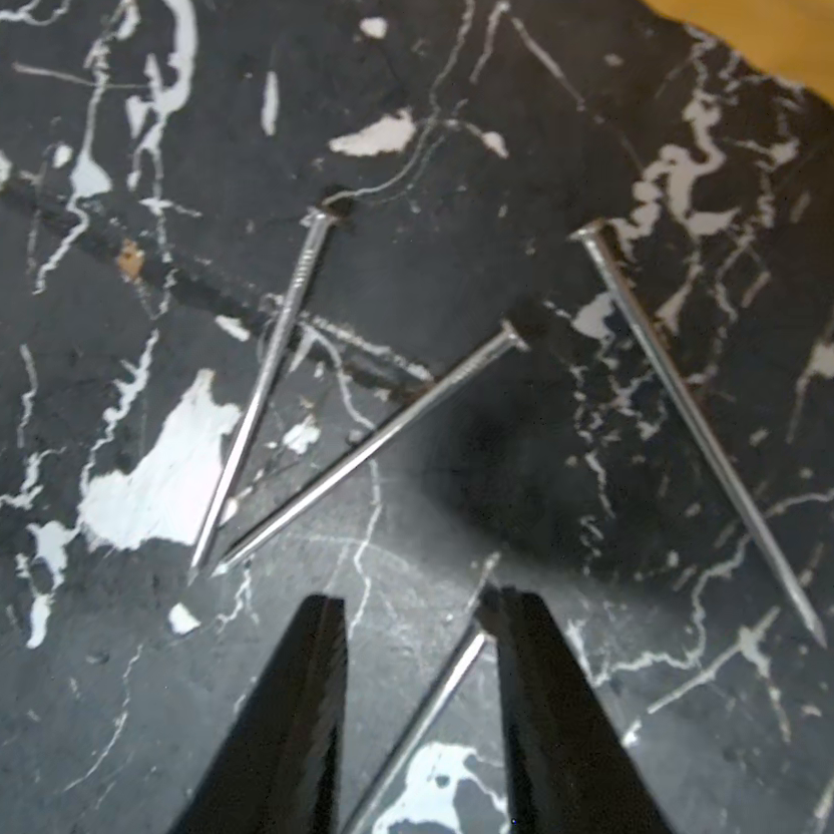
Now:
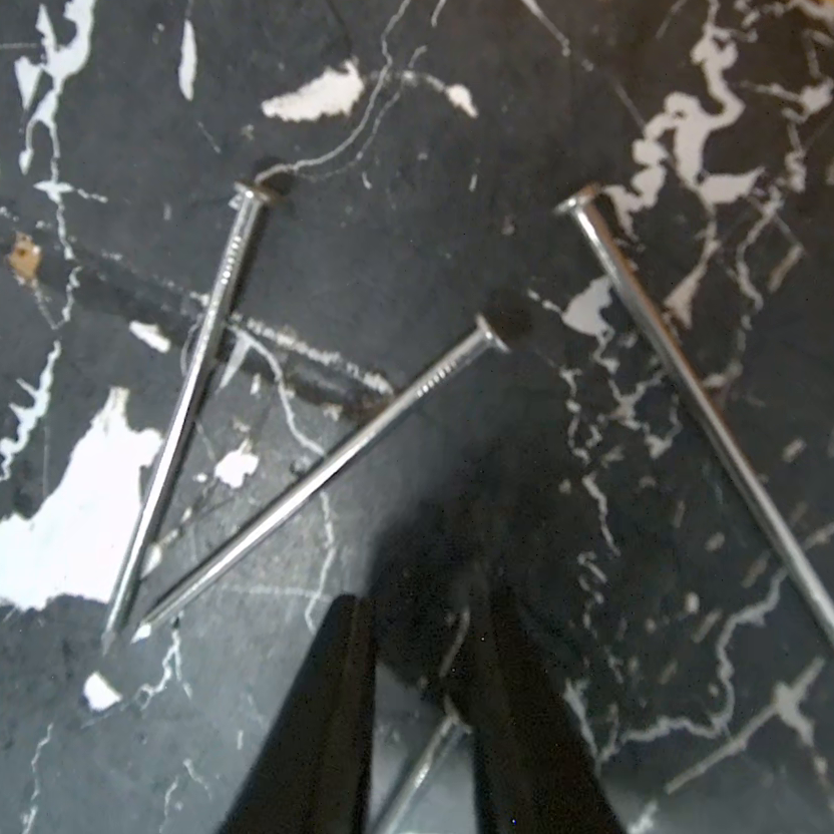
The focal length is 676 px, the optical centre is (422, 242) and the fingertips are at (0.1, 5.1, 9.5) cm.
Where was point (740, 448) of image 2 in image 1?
[714, 434]
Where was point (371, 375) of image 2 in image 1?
[414, 365]
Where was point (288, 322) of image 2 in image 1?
[347, 320]
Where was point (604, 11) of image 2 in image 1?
[613, 76]
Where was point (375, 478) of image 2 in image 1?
[416, 450]
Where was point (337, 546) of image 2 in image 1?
[382, 504]
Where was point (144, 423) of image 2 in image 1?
[226, 399]
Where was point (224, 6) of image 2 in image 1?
[301, 60]
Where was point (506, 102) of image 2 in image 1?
[531, 147]
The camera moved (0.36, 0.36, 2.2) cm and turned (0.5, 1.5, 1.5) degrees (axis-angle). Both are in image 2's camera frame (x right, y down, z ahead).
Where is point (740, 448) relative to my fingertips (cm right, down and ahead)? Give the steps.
Match in image 1: (714, 434)
Lens distortion: small
Corrected for the turn = (714, 434) rotated by (-0.5, -1.5, -1.5) degrees = (699, 431)
Parallax in x = 699 - 740 = -41 px
Pixels from centre = 699 - 422 = 277 px
Depth = (focal length * move right - pixels from centre * move ahead) / parallax = (676 * 0.36 - 277 * 2.2) / (-41) = (243.36 - 609.4) / (-41) = -366.04 / (-41) = 8.9 cm
Right of the camera ~ 4.2 cm
Down from the camera ~ 2.5 cm
Offset = (right, down, depth) - fingertips = (4.2, 2.5, 8.9) - (0.1, 5.1, 9.5) = (4.1, -2.6, -0.6) cm
Between the fingers? no
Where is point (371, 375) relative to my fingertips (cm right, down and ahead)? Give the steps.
Match in image 1: (414, 365)
Lens distortion: small
Corrected for the turn = (414, 365) rotated by (-0.5, -1.5, -1.5) degrees = (400, 372)
Parallax in x = 400 - 371 = 29 px
Pixels from centre = 400 - 422 = -22 px
Depth = (focal length * move right - pixels from centre * move ahead) / parallax = (676 * 0.36 - (-22) * 2.2) / 29 = (243.36 - (-48.4)) / 29 = 291.76 / 29 = 10.1 cm
Right of the camera ~ -0.8 cm
Down from the camera ~ 1.8 cm
Offset = (right, down, depth) - fingertips = (-0.8, 1.8, 10.1) - (0.1, 5.1, 9.5) = (-0.9, -3.3, 0.6) cm
Between the fingers? no
